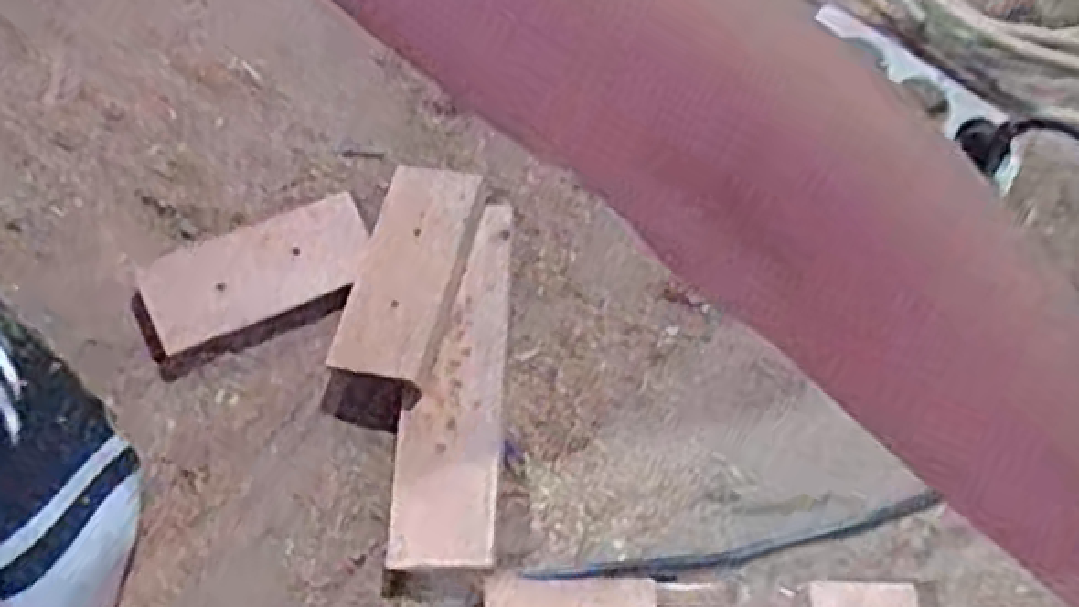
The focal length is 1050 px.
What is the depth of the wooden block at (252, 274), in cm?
58.2
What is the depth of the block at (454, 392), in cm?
56.1
